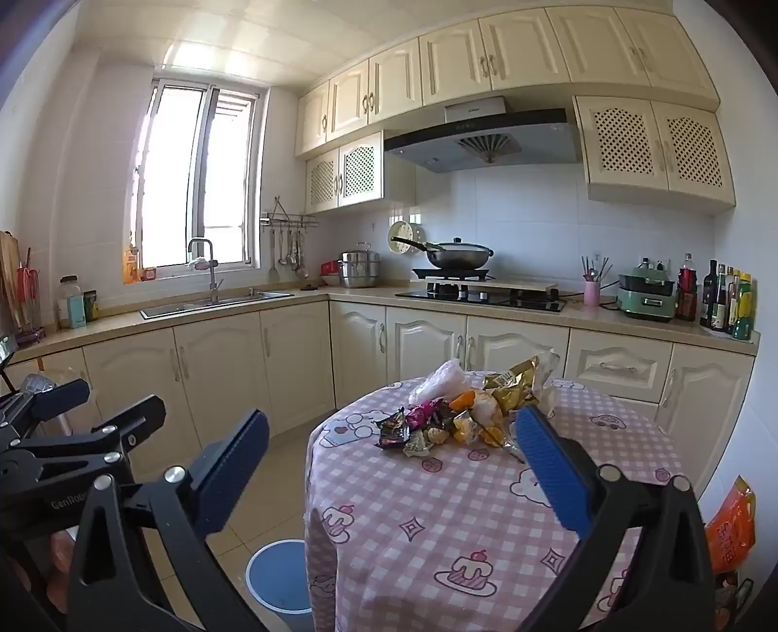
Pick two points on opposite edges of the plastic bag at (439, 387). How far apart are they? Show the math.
Real size ≈ 10.5 cm
Edge pixels: (411, 405), (464, 371)
Size in the image = sqrt((464 - 411)^2 + (405 - 371)^2) = 63 px
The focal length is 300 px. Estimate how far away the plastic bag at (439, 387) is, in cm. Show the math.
Depth = focal length * real size / size in the image = 300 * 10.5 / 63 = 50.0 cm
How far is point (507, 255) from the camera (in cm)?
154.2
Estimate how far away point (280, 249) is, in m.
1.947
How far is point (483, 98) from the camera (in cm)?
106.5
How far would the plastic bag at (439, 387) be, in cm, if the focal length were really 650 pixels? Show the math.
Depth = focal length * real size / size in the image = 650 * 10.5 / 63 = 108.3 cm
